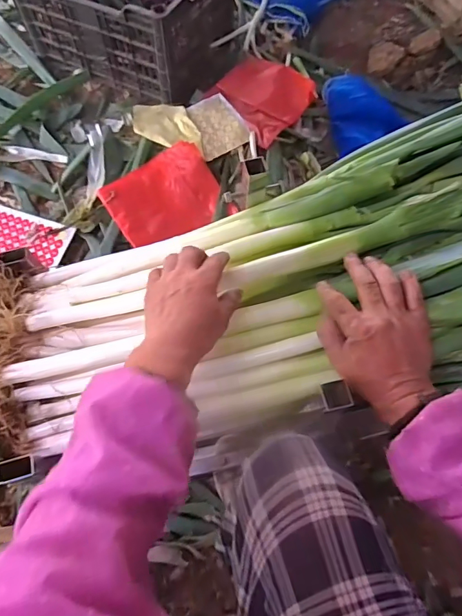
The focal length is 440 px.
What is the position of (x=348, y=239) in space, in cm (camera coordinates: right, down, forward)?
(12.6, -7.5, 47.3)

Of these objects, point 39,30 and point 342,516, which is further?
point 39,30

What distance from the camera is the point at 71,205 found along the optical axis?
3.107 feet

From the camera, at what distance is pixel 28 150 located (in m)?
1.01

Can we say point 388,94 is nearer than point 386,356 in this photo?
No

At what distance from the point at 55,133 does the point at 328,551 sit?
104.9 centimetres

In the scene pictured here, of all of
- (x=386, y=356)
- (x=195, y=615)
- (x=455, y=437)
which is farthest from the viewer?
(x=195, y=615)

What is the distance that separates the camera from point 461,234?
49.2 cm

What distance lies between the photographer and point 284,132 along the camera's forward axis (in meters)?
1.01

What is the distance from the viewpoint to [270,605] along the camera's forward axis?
35.8 cm

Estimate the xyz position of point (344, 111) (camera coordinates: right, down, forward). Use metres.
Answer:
(0.276, -0.482, 1.042)

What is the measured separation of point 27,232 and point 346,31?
3.410 ft

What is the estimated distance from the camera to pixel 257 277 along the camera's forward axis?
1.598ft

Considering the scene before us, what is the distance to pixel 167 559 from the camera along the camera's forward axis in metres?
0.75

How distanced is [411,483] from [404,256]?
9.21 inches

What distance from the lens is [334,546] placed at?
34.8 centimetres

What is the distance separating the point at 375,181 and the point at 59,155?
2.662ft

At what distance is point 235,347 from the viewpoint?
1.618ft

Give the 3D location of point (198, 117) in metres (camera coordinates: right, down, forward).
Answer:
(-0.078, -0.459, 1.003)

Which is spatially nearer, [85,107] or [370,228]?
[370,228]

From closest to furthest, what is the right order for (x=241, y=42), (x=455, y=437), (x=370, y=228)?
(x=455, y=437), (x=370, y=228), (x=241, y=42)

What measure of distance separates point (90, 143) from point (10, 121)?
0.830ft

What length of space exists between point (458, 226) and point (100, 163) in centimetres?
79.0
